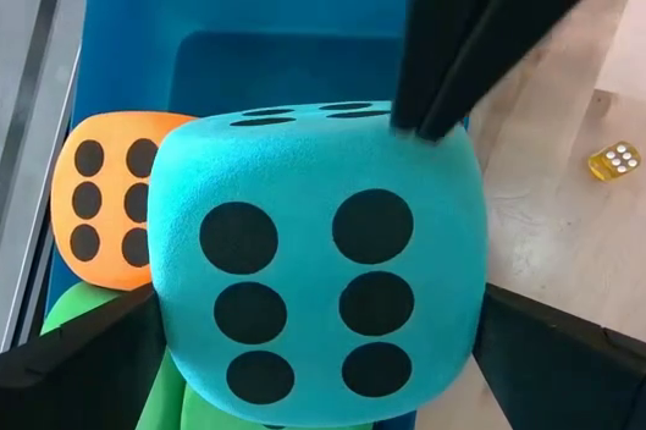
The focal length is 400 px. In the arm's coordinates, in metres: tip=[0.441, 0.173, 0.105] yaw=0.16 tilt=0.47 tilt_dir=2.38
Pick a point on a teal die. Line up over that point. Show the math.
Teal die: at (315, 255)
Where the gripper would land: (318, 292)
Offset right in the image: about 0.005 m
Offset up in the image: about 0.011 m
Image right, in the arm's axes = (cos(yaw), sin(yaw)) = (cos(0.16), sin(0.16)) = (0.987, 0.159)
Image up, in the arm's axes = (-sin(yaw), cos(yaw)) = (-0.159, 0.987)
Move = offset right * image right + offset up * image up = 0.005 * (0.987, 0.159) + 0.011 * (-0.159, 0.987) = (0.003, 0.012) m
Target = tip + move = (0.441, 0.173) + (0.003, 0.012) = (0.444, 0.185) m
Length of the move = sqrt(0.003^2 + 0.012^2) = 0.012 m
Lined up to begin with (within 0.02 m)? 0.012 < 0.02, so yes
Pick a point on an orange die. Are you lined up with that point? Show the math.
Orange die: at (106, 194)
Where the gripper would land: (318, 292)
Offset right in the image: about -0.102 m
Offset up in the image: about 0.033 m
Image right, in the arm's axes = (cos(yaw), sin(yaw)) = (cos(0.16), sin(0.16)) = (0.987, 0.159)
Image up, in the arm's axes = (-sin(yaw), cos(yaw)) = (-0.159, 0.987)
Move = offset right * image right + offset up * image up = -0.102 * (0.987, 0.159) + 0.033 * (-0.159, 0.987) = (-0.106, 0.016) m
Target = tip + move = (0.441, 0.173) + (-0.106, 0.016) = (0.335, 0.189) m
Length of the move = sqrt((-0.106)^2 + 0.016^2) = 0.107 m
Lined up (within 0.02 m)? 0.107 >= 0.02, so no
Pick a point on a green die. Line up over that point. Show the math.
Green die: at (161, 397)
Where the gripper would land: (318, 292)
Offset right in the image: about -0.075 m
Offset up in the image: about -0.053 m
Image right, in the arm's axes = (cos(yaw), sin(yaw)) = (cos(0.16), sin(0.16)) = (0.987, 0.159)
Image up, in the arm's axes = (-sin(yaw), cos(yaw)) = (-0.159, 0.987)
Move = offset right * image right + offset up * image up = -0.075 * (0.987, 0.159) + (-0.053) * (-0.159, 0.987) = (-0.066, -0.064) m
Target = tip + move = (0.441, 0.173) + (-0.066, -0.064) = (0.375, 0.109) m
Length of the move = sqrt((-0.066)^2 + (-0.064)^2) = 0.092 m
Lined up to begin with (within 0.02 m)? 0.092 >= 0.02, so no
